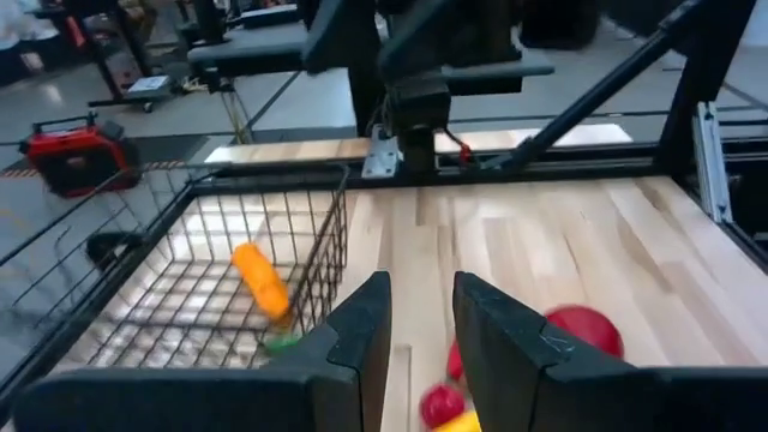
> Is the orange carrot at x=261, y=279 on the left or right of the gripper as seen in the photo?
left
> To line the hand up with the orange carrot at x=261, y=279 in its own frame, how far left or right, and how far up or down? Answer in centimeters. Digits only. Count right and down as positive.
[-14.6, 14.6]
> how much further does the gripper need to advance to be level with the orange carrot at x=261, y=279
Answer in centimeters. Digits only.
27.1
